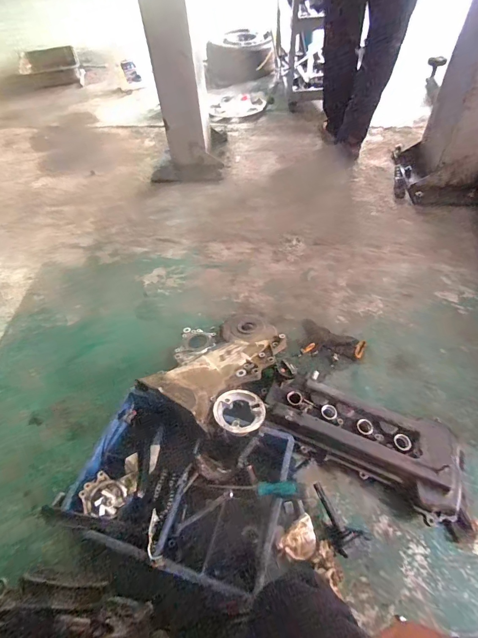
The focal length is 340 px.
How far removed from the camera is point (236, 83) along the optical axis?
2.341 metres

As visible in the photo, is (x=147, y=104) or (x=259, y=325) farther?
(x=147, y=104)

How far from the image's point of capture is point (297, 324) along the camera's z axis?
3.508 ft

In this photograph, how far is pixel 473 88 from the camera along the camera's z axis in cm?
117.9

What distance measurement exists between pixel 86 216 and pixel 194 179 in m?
0.534

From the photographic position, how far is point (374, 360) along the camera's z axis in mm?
1016

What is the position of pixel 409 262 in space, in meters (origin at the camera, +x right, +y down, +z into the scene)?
(0.633, -0.211, 1.257)

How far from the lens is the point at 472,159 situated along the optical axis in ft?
4.264

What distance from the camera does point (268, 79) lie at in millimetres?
2160

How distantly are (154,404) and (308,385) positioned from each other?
1.280ft

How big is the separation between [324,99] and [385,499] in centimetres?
178.6

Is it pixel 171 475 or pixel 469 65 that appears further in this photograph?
pixel 469 65

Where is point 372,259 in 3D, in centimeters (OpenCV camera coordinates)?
(51.0, -22.6, 129.0)

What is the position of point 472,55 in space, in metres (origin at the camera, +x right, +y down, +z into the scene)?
(0.780, -0.881, 1.130)

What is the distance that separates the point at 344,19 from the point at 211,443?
181.0cm

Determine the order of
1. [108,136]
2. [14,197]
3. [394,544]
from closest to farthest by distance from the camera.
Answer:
[394,544] < [14,197] < [108,136]

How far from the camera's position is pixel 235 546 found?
70.7 cm

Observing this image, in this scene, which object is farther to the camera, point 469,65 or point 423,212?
point 423,212

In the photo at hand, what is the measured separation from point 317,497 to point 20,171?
205.9 cm

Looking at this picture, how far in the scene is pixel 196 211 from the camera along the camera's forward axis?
158.8 cm

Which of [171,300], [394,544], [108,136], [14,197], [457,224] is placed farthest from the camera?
[108,136]

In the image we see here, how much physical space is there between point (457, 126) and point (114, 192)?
1478 mm

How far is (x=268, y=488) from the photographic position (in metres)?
0.692
